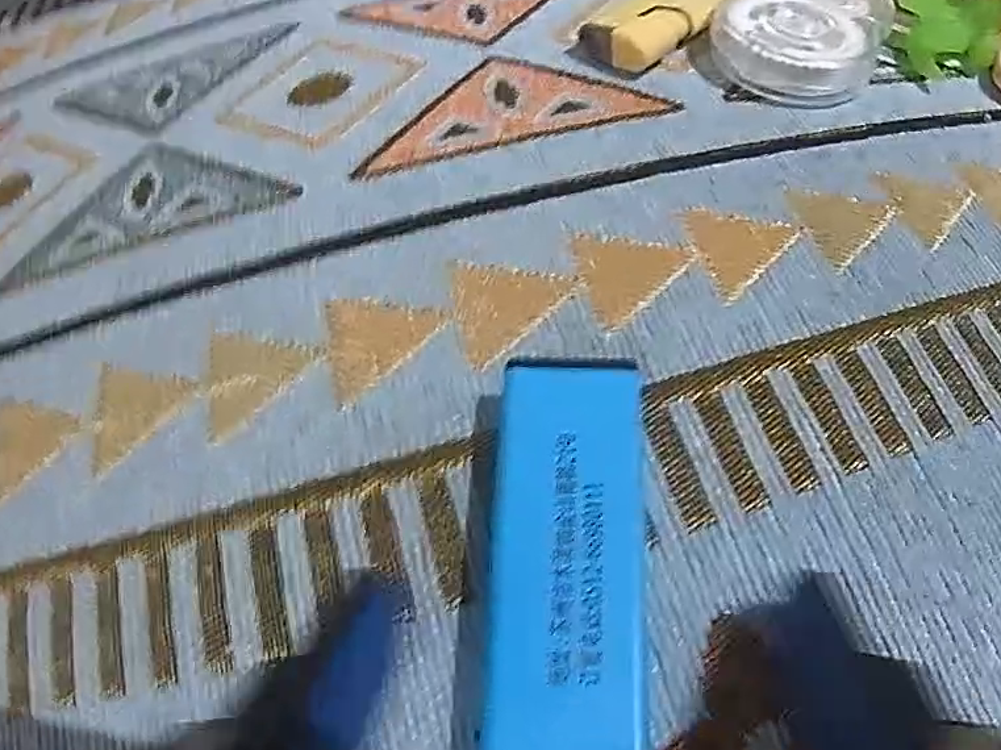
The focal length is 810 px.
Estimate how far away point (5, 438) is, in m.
0.142
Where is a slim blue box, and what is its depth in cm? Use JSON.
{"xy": [566, 695], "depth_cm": 10.8}
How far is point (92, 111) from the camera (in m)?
0.209
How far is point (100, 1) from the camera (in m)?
0.254
